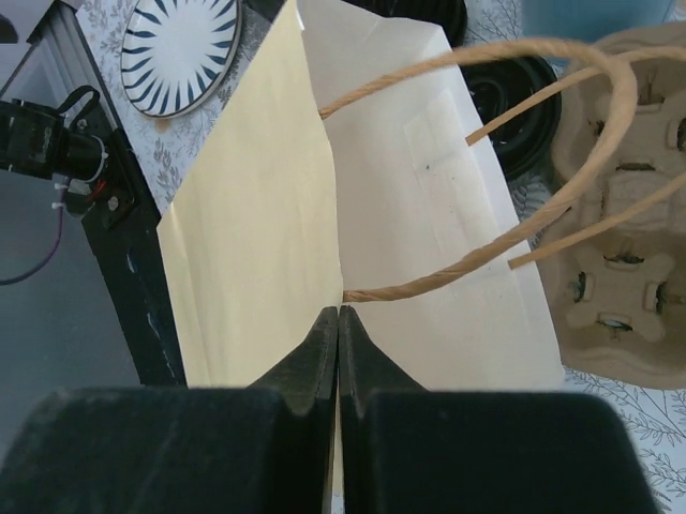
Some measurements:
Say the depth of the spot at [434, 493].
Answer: 2.9 cm.
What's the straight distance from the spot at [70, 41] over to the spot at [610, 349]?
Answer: 83.1 cm.
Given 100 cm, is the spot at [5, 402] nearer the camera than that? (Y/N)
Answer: Y.
